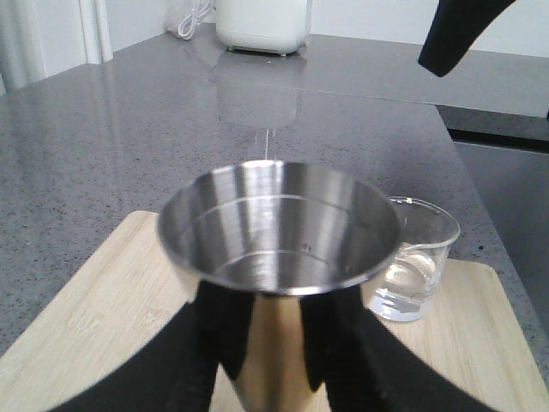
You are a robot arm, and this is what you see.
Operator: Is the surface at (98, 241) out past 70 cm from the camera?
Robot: no
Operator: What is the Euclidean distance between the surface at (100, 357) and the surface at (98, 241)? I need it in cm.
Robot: That's roughly 13 cm.
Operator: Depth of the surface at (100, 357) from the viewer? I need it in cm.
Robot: Around 22 cm.
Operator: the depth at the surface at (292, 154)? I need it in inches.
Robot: 20 in.
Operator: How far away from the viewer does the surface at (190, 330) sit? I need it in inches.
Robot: The surface at (190, 330) sits about 3 in away.
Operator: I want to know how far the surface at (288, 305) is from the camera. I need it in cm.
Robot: Somewhere near 7 cm.
